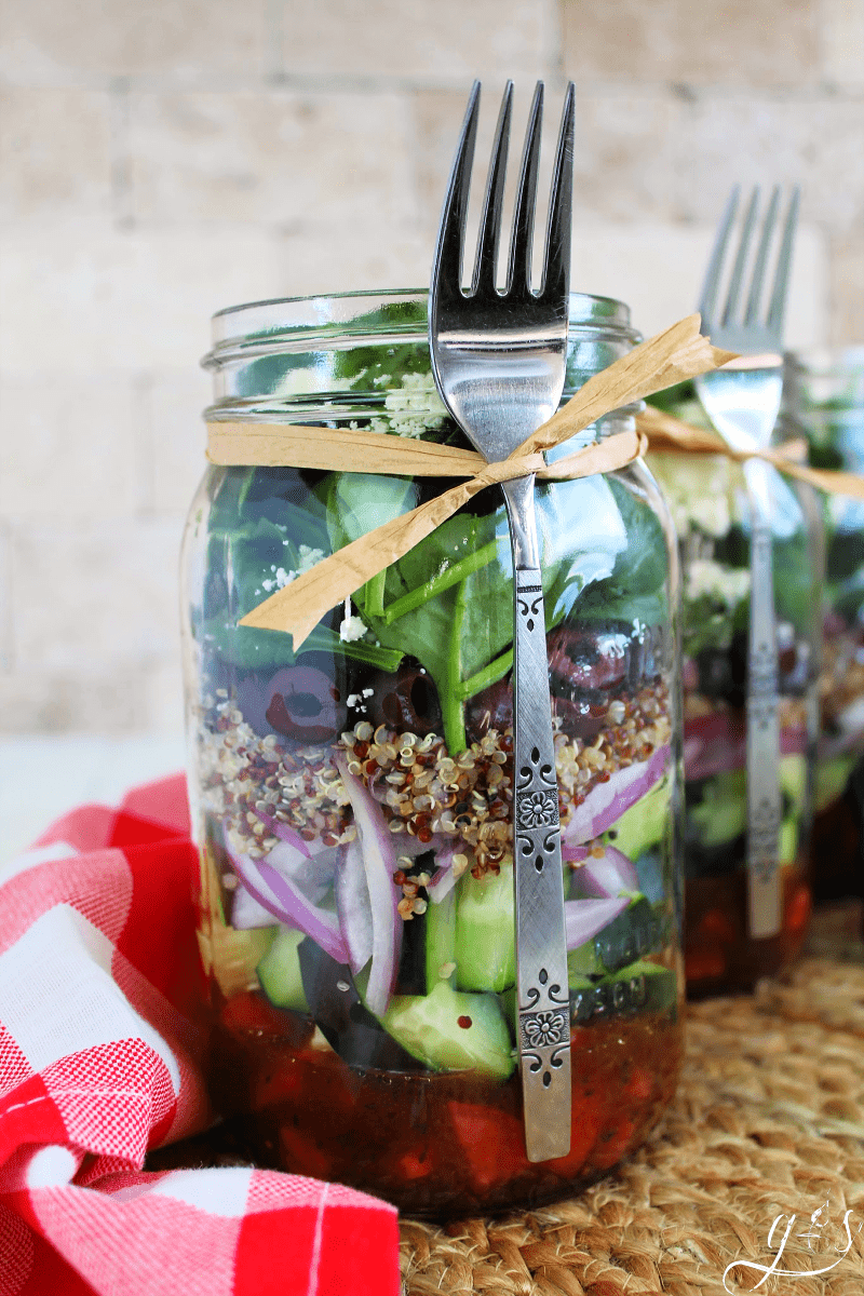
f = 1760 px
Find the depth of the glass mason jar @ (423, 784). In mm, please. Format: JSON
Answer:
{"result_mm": 328}
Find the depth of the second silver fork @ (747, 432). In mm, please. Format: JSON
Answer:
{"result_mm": 423}
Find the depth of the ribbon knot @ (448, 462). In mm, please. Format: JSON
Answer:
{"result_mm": 329}
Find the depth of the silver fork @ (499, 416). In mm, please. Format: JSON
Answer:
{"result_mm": 329}
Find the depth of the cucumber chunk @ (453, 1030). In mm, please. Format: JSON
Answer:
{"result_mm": 334}
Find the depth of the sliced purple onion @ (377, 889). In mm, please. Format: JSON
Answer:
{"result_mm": 331}
